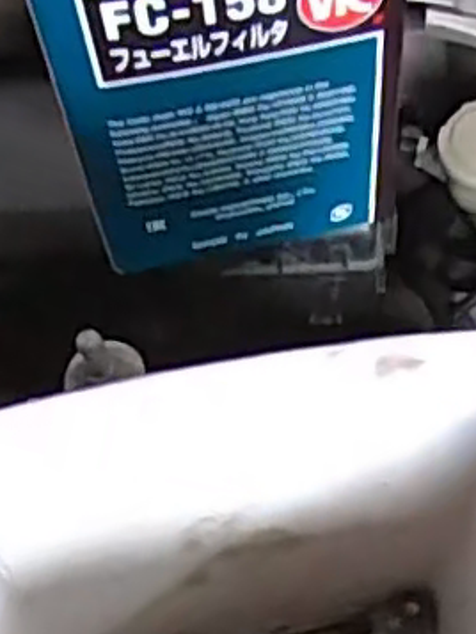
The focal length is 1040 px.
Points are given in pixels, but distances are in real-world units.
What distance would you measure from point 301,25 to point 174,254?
0.354ft

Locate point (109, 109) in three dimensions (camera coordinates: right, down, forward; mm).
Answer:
(-37, -60, 297)

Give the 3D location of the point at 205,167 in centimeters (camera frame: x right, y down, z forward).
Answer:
(-1.0, -4.8, 32.9)

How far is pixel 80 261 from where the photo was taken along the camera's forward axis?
0.401 meters

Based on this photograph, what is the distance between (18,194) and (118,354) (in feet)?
0.282

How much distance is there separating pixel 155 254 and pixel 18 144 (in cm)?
7.7

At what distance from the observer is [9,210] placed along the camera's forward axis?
1.272ft

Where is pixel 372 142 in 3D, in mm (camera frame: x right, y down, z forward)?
(44, -57, 334)

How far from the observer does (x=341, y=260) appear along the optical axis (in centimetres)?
39.7

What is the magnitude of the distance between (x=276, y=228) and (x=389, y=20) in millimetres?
96

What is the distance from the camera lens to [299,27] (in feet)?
0.929

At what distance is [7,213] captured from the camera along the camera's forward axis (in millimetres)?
389

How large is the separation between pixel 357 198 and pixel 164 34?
108 mm

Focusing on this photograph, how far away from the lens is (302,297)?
0.411 m

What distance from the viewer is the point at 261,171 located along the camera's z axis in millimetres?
336

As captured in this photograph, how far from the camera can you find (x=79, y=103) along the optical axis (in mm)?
295

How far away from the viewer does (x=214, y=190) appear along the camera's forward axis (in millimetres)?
339
